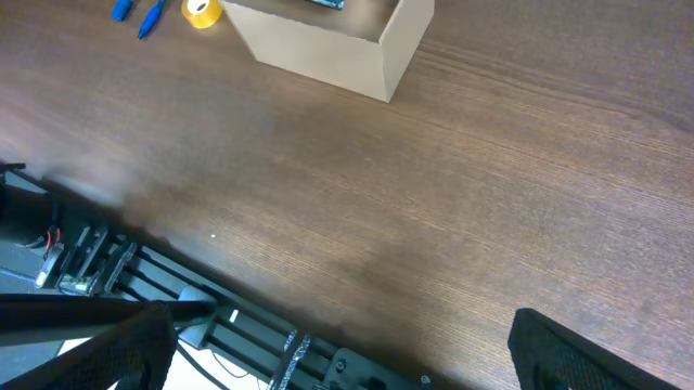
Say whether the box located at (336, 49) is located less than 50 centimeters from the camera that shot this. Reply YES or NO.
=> YES.
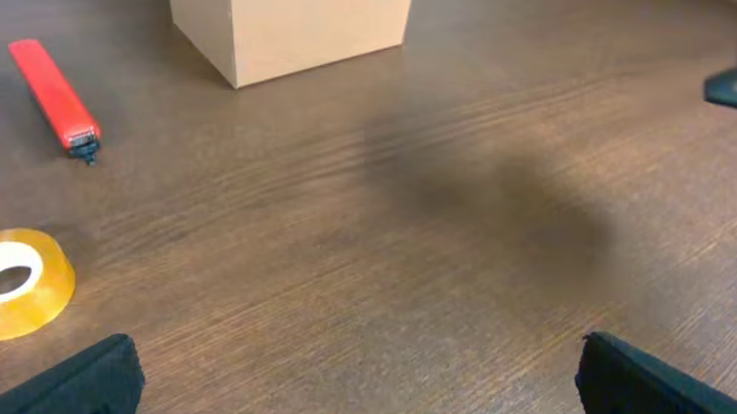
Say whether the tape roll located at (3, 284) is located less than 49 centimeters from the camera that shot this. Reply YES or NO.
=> YES.
